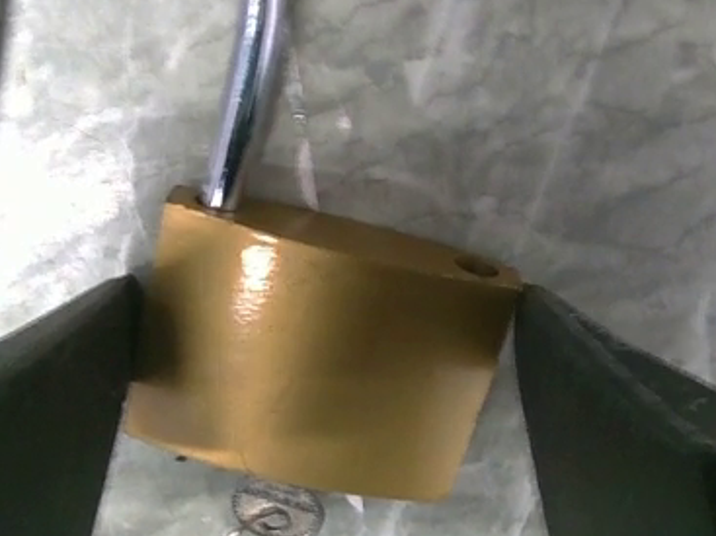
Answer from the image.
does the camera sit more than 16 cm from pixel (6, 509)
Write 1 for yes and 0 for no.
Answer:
0
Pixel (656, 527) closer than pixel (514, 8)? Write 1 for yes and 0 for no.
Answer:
1
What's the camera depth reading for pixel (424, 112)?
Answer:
approx. 13.9 cm
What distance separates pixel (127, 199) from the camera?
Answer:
approx. 14.5 cm
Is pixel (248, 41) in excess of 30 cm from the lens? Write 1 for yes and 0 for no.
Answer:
0
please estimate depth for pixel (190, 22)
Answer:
approx. 13.2 cm
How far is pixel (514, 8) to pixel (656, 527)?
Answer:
approx. 8.9 cm
